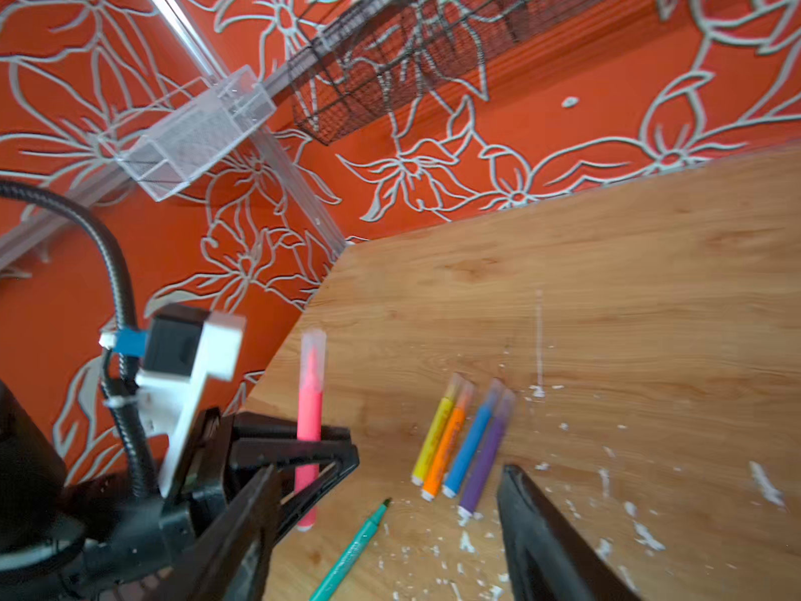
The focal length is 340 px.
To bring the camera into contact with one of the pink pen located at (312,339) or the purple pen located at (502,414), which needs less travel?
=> the pink pen
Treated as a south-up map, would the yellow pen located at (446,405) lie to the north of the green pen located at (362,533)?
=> no
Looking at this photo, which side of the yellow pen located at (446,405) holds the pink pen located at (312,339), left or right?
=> left
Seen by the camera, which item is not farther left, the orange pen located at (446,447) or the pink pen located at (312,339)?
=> the orange pen
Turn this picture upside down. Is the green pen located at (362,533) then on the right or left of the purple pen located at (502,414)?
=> right
